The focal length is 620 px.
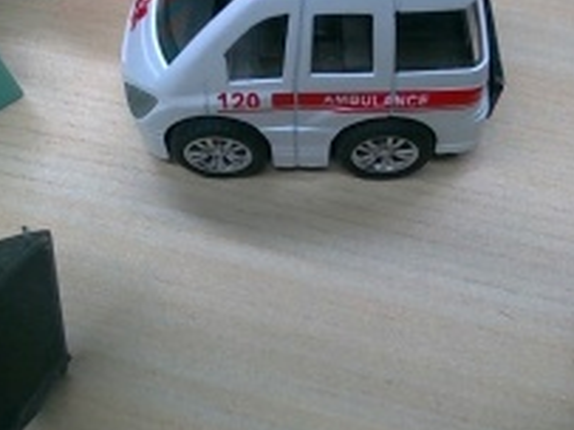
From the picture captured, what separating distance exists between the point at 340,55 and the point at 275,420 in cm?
5.5

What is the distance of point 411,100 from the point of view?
0.094 meters

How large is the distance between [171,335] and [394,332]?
36 millimetres

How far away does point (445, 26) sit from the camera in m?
0.089

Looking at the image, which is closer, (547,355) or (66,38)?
(547,355)

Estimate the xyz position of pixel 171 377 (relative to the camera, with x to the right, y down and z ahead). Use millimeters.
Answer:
(-18, 25, 96)

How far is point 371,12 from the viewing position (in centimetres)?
8.2

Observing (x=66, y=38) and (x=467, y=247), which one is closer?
(x=467, y=247)

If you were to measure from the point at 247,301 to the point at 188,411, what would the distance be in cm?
1.9

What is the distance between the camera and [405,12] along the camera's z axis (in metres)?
0.086

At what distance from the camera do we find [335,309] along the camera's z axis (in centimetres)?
10.0

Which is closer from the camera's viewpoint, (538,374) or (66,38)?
(538,374)

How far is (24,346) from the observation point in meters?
0.073

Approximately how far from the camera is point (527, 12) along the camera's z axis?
0.128 m

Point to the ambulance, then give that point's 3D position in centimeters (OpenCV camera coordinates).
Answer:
(315, 29), at (0.4, -2.6, 8.6)

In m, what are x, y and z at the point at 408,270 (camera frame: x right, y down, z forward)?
(0.020, 0.009, 0.103)

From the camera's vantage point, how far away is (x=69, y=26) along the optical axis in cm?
13.0

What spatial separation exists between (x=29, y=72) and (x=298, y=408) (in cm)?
8.5
